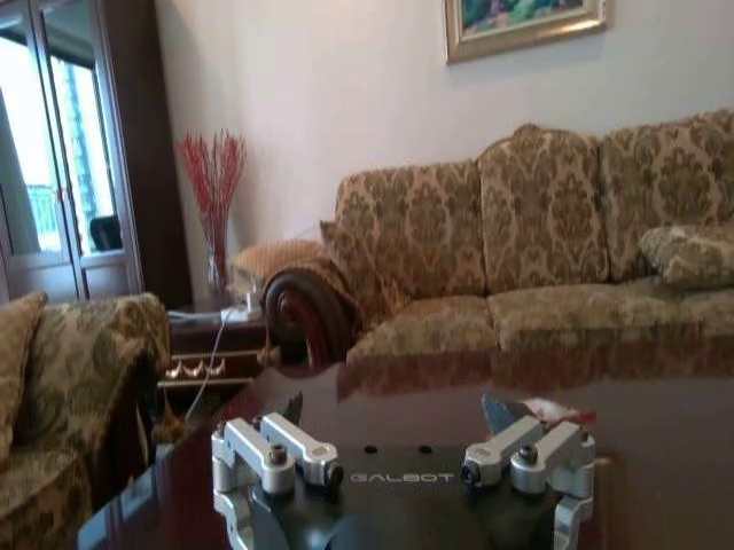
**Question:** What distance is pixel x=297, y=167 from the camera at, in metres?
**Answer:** About 2.256 m.

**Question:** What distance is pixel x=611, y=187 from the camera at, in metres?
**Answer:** About 1.638 m.

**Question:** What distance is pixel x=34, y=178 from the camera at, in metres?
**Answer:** About 2.258 m.

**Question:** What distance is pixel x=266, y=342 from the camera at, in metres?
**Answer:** About 1.485 m.

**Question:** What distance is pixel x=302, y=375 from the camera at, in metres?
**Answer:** About 0.884 m.

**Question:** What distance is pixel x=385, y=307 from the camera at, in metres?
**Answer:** About 1.508 m.

